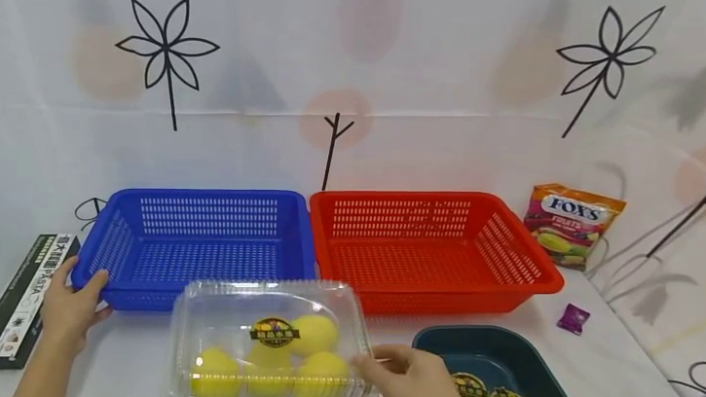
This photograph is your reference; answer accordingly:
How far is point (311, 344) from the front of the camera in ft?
1.81

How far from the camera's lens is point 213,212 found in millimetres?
819

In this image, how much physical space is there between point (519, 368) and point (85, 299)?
573 mm

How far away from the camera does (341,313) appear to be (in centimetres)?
51.9

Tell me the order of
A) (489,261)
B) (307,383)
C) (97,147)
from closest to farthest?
1. (307,383)
2. (97,147)
3. (489,261)

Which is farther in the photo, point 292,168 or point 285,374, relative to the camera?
point 292,168

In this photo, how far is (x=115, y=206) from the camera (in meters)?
0.72

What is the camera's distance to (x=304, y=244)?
2.326ft

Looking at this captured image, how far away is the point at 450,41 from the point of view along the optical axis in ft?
2.25

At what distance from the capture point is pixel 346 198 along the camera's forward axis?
849 millimetres

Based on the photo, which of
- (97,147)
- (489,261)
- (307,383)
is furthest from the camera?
(489,261)

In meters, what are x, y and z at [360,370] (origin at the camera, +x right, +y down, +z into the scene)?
(0.008, 0.188, 0.453)

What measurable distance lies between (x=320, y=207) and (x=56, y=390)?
496 millimetres

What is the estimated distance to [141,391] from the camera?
0.54 meters

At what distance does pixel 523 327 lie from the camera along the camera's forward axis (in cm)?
73.7

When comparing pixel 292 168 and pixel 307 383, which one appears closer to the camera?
pixel 307 383

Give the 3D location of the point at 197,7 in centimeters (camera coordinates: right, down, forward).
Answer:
(-20.2, -27.9, 58.4)

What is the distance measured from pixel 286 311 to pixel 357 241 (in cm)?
29.0

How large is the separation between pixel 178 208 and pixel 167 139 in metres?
0.16

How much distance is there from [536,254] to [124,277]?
64.6 cm

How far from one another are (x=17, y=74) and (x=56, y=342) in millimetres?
437

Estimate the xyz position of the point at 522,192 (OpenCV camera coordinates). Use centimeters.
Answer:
(29.4, -1.0, 88.1)

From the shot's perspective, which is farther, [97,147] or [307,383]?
[97,147]
